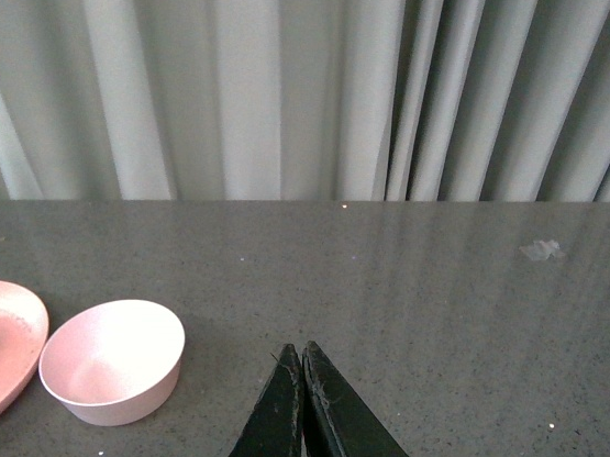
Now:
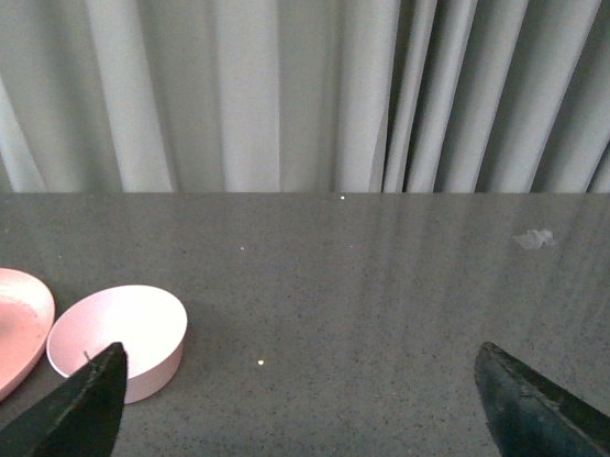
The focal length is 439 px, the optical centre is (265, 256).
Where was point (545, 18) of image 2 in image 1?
[553, 24]
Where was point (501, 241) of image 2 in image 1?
[507, 251]
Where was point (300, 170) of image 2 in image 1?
[301, 178]
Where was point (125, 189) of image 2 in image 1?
[123, 196]
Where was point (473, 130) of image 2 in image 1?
[478, 138]
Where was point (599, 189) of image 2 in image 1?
[606, 198]
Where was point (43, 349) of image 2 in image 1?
[35, 368]
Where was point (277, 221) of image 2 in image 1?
[278, 230]
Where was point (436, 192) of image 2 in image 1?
[440, 201]
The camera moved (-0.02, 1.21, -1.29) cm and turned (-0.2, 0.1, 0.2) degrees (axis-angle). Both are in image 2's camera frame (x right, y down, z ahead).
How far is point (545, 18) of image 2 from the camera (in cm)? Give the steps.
Same point in image 1: (553, 24)
Lens distortion: small
Corrected for the turn = (553, 24) rotated by (0.2, -0.1, -0.2) degrees = (552, 21)
Shift in x = 552 - 545 = 7 px, too small to triangulate
Depth by eye: about 56.8 cm
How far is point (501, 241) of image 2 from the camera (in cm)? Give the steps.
Same point in image 1: (507, 251)
Lens distortion: small
Corrected for the turn = (507, 251) rotated by (0.2, -0.1, -0.2) degrees = (506, 249)
Shift in y = 249 - 241 = 8 px, too small to triangulate
Depth by eye: about 59.5 cm
